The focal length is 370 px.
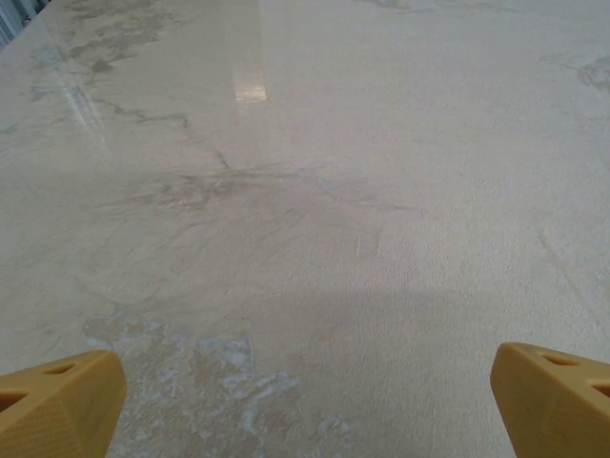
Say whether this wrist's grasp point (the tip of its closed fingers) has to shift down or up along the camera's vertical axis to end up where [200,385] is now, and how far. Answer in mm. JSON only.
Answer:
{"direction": "down", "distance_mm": 27}

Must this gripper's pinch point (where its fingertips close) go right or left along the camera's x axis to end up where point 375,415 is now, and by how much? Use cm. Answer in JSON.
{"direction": "right", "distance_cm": 2.6}

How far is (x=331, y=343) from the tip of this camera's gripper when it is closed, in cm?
6.1

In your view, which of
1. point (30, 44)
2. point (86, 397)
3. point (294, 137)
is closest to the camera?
point (86, 397)

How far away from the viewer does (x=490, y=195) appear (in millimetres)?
201

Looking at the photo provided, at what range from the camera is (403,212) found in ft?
0.636

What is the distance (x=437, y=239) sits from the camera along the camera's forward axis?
183 millimetres

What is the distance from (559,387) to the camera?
0.231 feet

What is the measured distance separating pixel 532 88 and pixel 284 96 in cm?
17.7

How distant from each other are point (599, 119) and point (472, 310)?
179 mm

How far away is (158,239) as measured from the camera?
0.607ft

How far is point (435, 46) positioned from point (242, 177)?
20.5 cm

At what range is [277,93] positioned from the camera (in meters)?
0.261

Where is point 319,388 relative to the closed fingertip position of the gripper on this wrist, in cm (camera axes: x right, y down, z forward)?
(0.6, 2.8, 4.8)

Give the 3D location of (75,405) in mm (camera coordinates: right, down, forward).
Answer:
(-47, 37, 77)

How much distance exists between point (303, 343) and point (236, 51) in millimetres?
245

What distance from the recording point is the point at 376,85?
0.265 metres

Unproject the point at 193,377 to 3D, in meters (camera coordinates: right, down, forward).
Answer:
(-0.042, 0.059, 0.145)

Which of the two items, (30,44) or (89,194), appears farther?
(30,44)

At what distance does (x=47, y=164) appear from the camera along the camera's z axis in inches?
8.64

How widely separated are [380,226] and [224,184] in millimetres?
88

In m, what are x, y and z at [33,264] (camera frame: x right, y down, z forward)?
(-0.129, 0.018, 0.177)

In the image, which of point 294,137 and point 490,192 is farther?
point 294,137

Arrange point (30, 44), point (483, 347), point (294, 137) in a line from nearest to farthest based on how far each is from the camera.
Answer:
point (483, 347) < point (294, 137) < point (30, 44)

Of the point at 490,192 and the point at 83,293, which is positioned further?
the point at 490,192

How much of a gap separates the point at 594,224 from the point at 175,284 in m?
0.210

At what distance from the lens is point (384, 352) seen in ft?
0.491
